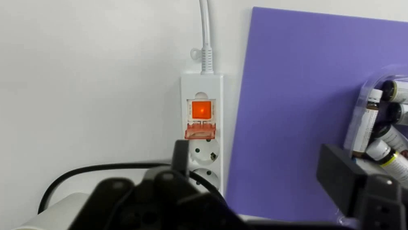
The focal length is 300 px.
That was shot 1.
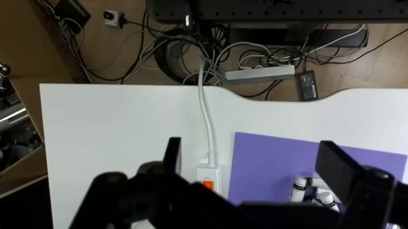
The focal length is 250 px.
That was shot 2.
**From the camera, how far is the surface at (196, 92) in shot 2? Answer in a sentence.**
The surface at (196, 92) in shot 2 appears at a camera distance of 21.9 inches.

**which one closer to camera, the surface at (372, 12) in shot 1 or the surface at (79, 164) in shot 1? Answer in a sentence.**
The nearer to the camera, of the surface at (372, 12) in shot 1 and the surface at (79, 164) in shot 1, is the surface at (372, 12) in shot 1.

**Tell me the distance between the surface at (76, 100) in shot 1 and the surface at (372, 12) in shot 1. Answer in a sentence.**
The estimated distance from the surface at (372, 12) in shot 1 to the surface at (76, 100) in shot 1 is 14.5 inches.

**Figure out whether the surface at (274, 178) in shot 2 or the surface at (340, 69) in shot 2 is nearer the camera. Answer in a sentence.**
When the surface at (340, 69) in shot 2 and the surface at (274, 178) in shot 2 are compared by distance to the camera, the closer is the surface at (274, 178) in shot 2.

